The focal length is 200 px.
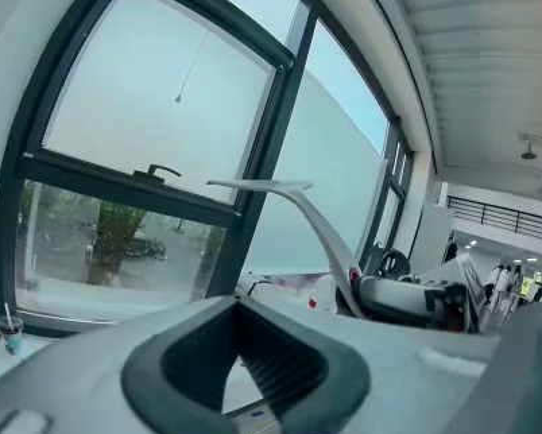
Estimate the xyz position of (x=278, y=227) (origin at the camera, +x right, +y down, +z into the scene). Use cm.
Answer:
(4.3, 5.8, 117.5)

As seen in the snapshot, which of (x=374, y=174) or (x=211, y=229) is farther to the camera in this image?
(x=374, y=174)

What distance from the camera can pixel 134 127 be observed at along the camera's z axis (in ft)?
1.842

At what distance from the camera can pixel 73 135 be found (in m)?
0.433

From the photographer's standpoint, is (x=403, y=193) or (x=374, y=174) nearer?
(x=374, y=174)

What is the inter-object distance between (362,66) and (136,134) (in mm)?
1798

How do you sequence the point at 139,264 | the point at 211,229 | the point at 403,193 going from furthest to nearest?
the point at 403,193 > the point at 211,229 > the point at 139,264

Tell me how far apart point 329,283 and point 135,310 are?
130.7cm

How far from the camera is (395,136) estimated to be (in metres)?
2.054

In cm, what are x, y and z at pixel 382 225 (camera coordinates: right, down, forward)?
(135.6, 12.3, 240.2)

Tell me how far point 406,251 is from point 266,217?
252.0cm

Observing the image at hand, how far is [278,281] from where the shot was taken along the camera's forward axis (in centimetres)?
134.6

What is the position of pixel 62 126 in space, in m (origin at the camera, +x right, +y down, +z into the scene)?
(-0.653, -0.280, 0.399)

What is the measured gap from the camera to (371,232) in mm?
2117

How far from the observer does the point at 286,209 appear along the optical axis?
1182mm

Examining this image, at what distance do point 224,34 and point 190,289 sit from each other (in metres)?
1.221

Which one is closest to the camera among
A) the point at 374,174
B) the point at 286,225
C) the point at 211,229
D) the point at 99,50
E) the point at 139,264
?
the point at 99,50

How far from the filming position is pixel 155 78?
0.555 m

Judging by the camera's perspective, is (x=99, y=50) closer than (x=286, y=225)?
Yes

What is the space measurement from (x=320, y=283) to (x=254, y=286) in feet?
2.393

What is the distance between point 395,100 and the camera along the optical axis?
1.783 m

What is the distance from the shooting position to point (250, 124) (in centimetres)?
87.9

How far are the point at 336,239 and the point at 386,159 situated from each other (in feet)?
7.668
